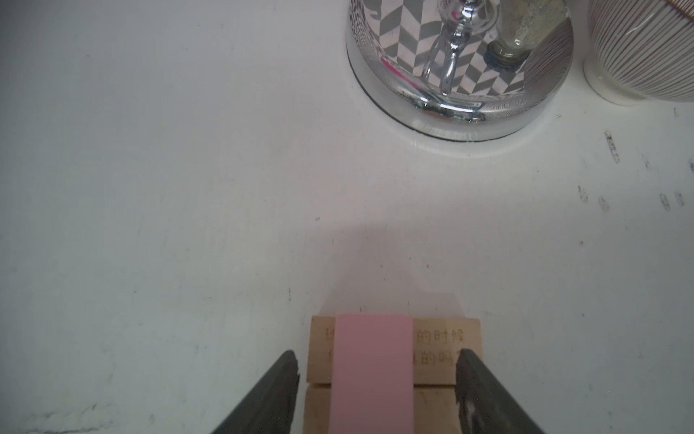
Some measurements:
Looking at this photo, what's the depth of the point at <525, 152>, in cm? The depth is 14.8 cm.
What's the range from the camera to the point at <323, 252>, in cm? It's about 12.8 cm away.
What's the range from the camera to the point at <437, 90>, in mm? I'd estimate 137 mm.
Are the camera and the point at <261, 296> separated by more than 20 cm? no
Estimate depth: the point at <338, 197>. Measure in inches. 5.4 in, roughly.
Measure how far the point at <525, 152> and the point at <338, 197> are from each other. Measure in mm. Best guess: 116 mm.
